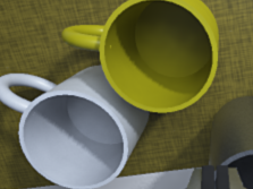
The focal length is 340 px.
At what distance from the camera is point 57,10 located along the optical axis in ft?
1.007

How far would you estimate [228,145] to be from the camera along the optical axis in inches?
8.31

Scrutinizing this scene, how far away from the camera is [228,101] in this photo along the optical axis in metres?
0.290

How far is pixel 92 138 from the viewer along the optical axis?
0.332 meters

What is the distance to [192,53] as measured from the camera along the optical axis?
0.282 meters

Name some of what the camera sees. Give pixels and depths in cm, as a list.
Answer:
- mug (154, 50): 29.0 cm

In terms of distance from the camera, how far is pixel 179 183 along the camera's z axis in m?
0.329

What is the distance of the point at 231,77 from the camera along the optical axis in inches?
11.14
